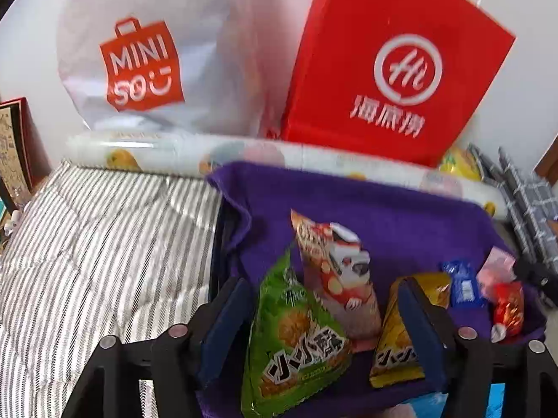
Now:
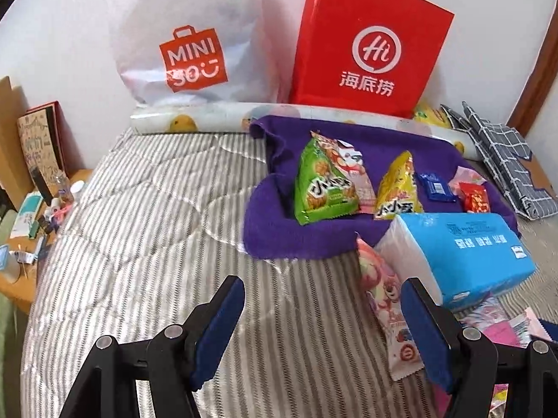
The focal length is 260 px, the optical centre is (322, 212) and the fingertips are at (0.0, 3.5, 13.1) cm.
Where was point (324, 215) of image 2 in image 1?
[291, 401]
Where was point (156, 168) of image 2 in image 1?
[81, 231]
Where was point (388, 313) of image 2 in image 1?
out of view
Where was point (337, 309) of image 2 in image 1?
out of view
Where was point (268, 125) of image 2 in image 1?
[231, 182]
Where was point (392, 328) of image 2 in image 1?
out of view
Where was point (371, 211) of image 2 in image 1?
[372, 347]
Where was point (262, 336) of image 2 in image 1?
out of view
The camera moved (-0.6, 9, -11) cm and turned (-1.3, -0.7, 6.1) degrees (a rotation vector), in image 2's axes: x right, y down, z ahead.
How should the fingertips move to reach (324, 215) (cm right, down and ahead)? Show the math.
Same point in image 1: (291, 401)
Lens distortion: too large to triangulate
Depth ≈ 21.6 cm
Right of the camera = (x - centre x) · depth / focal length = (324 - 322) · 21.6 / 260 = 0.2 cm
Down from the camera = (y - centre y) · depth / focal length = (215 - 212) · 21.6 / 260 = 0.2 cm
From the fingertips = (right, down, depth) - fingertips = (0.2, 0.2, 21.6) - (0.0, 3.5, 13.1) = (0.2, -3.3, 8.5) cm
Between the fingers? no
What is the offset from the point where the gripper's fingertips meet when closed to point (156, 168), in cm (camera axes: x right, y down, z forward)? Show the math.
Same point in image 1: (81, 231)
Lens distortion: too large to triangulate
Depth ≈ 26.8 cm
Right of the camera ≈ -20.4 cm
Down from the camera ≈ -5.5 cm
From the fingertips = (right, down, depth) - fingertips = (-20.4, -5.5, 26.8) - (0.0, 3.5, 13.1) = (-20.4, -9.0, 13.7) cm
Between the fingers? no
